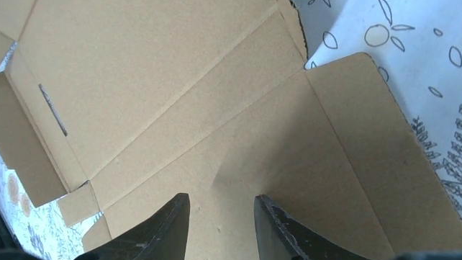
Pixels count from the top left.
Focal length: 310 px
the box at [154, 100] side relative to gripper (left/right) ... Left
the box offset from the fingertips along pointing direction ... 68 millimetres
